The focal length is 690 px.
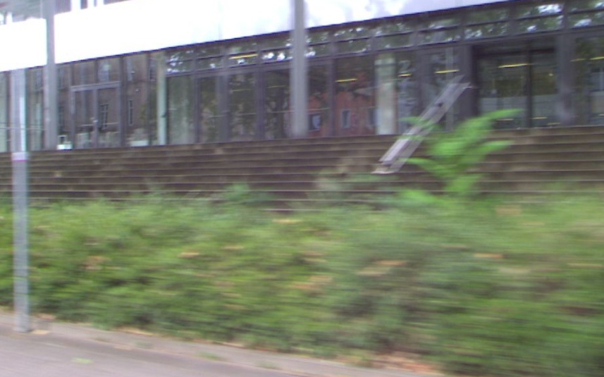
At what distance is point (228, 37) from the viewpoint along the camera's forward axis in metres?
21.1

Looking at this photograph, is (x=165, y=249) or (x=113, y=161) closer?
(x=165, y=249)

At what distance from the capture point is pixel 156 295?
18.9ft

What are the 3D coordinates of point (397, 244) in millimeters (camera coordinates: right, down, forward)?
(687, 390, 5018)

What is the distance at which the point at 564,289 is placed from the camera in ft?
14.2

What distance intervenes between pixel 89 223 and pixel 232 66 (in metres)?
13.9

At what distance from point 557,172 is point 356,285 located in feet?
23.6

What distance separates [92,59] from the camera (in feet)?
79.9

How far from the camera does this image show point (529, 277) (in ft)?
14.0

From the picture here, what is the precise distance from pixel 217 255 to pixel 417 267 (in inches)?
73.6

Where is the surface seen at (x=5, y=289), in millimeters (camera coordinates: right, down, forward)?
(-2932, 963, 6806)

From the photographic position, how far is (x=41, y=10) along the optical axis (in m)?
6.34

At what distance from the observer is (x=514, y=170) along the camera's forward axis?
1155 cm

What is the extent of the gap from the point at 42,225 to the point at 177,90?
15.4 meters

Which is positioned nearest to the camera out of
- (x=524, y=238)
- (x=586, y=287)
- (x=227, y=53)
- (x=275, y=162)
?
(x=586, y=287)

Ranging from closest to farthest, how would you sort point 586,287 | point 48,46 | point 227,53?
point 586,287 → point 48,46 → point 227,53

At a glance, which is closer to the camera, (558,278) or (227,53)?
(558,278)

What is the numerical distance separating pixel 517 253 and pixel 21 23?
4.63 m

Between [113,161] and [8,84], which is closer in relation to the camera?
[113,161]

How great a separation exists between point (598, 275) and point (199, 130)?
1898 centimetres

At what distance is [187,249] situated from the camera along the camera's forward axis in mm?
7069

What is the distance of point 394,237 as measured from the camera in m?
5.31

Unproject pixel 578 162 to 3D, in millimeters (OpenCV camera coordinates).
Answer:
(4394, -398, 11062)
